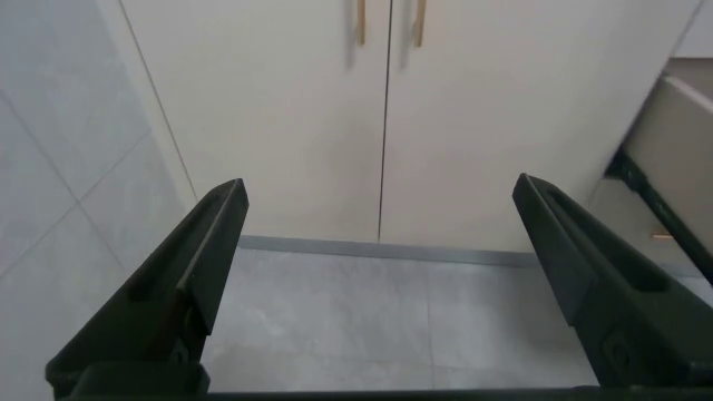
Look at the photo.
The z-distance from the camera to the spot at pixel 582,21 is 513 mm.
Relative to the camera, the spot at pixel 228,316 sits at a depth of 842 mm.
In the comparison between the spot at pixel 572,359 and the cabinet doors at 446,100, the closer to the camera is the cabinet doors at 446,100.
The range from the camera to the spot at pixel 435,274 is 929 mm.
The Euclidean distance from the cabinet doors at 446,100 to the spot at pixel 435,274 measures 482 mm.
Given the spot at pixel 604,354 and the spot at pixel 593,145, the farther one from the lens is the spot at pixel 593,145.
